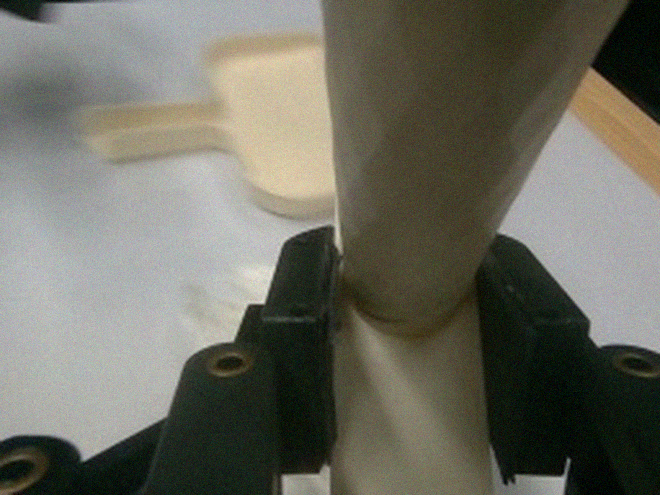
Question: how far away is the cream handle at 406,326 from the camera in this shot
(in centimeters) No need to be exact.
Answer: 9cm

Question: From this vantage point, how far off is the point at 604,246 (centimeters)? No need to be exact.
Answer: 33cm

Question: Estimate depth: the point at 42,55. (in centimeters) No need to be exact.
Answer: 40cm

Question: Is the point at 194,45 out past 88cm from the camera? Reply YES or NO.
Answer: NO

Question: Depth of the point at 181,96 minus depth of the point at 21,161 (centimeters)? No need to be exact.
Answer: 6cm

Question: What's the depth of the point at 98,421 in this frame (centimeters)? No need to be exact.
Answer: 23cm

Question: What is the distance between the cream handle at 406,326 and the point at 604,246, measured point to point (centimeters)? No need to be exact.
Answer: 29cm

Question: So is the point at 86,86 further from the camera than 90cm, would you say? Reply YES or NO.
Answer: NO

